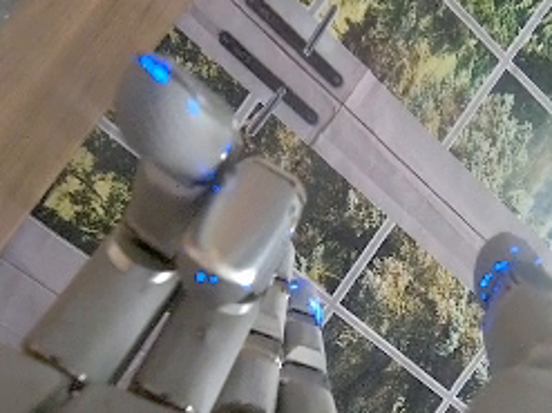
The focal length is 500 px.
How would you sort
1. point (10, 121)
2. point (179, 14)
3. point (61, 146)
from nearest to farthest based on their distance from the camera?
point (10, 121) → point (61, 146) → point (179, 14)

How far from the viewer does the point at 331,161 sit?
0.565 meters

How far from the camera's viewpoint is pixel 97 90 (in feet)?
1.578

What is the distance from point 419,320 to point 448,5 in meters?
0.330

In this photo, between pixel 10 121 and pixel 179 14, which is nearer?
pixel 10 121

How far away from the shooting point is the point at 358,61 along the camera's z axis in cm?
56.4

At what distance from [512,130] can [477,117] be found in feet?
0.156

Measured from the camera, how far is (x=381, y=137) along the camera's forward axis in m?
0.568

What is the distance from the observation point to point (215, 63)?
552 millimetres

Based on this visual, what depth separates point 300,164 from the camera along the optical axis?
0.562 meters

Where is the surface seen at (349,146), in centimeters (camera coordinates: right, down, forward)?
(8.5, -5.9, 56.5)

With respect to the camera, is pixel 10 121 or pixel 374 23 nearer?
pixel 10 121

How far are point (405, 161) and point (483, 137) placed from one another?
98 mm

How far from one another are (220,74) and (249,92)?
0.033m

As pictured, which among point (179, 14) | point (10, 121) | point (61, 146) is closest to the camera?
point (10, 121)

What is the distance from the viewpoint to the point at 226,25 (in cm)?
55.3

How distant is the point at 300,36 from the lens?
558mm

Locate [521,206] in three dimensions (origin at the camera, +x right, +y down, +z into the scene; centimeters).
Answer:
(29.9, 0.0, 58.0)

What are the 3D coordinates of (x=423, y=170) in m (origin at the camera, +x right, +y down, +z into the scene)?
(0.172, -0.037, 0.573)

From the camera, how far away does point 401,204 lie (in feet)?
1.879

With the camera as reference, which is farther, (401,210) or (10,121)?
(401,210)

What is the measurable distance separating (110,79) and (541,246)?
50.2cm

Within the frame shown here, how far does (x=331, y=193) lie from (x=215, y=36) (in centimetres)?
18.7
